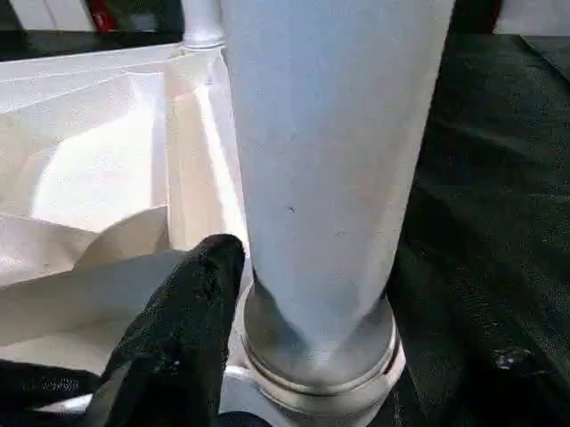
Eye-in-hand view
The scene depth at the spot at [308, 382] is 3.9 in.
